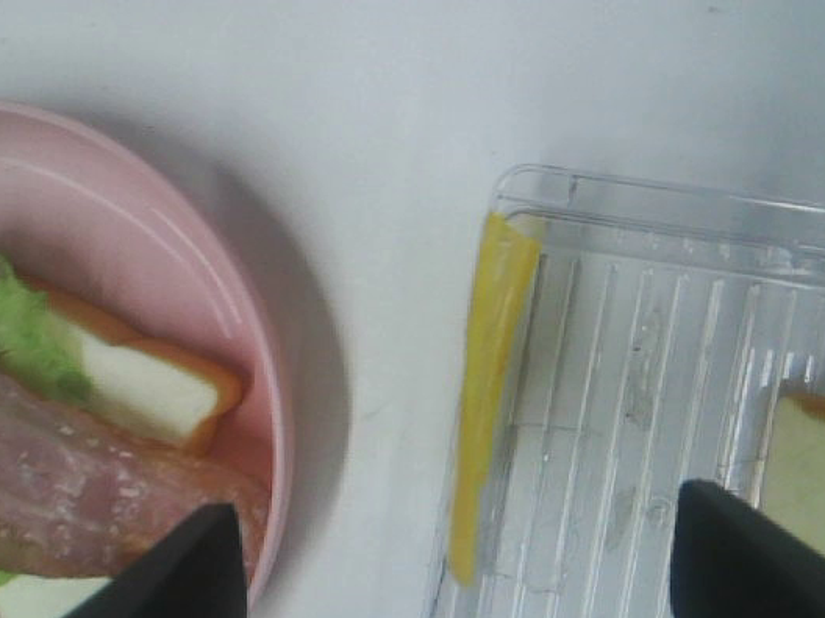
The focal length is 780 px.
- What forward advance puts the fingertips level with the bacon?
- 10.2 centimeters.
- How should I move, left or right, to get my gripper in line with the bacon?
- Left.
